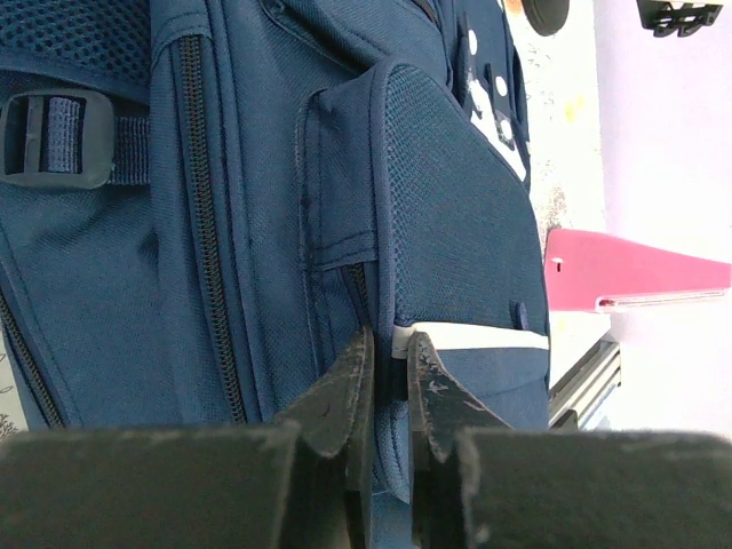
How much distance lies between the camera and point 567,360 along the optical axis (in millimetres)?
663

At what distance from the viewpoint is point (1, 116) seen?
0.159 metres

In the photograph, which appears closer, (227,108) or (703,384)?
(227,108)

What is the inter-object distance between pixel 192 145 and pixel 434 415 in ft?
0.352

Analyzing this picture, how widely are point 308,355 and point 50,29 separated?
128mm

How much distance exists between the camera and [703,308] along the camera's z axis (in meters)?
0.705

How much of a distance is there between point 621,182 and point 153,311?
74.4cm

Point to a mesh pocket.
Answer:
(451,206)

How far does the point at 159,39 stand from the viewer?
0.148 meters

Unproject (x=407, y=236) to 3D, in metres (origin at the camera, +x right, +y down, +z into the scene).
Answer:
(0.013, -0.011, 0.147)

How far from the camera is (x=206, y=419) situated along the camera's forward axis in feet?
0.493

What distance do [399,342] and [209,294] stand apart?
0.191 ft

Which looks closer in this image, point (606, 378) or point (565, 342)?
point (565, 342)

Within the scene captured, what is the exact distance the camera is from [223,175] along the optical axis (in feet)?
0.472

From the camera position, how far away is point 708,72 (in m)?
0.625

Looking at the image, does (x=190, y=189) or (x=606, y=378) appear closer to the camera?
(x=190, y=189)

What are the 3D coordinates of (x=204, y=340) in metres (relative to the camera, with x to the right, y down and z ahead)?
(-0.048, 0.020, 0.149)

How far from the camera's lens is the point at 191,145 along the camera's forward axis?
0.145m
